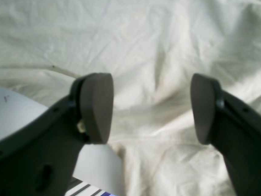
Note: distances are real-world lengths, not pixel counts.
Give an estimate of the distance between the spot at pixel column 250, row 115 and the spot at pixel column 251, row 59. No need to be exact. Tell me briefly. About 5 inches, straight-line.
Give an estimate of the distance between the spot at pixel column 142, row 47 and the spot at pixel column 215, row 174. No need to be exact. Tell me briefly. About 7 inches, straight-line.
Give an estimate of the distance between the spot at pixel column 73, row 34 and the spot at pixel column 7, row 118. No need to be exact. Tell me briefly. About 9 inches, straight-line.
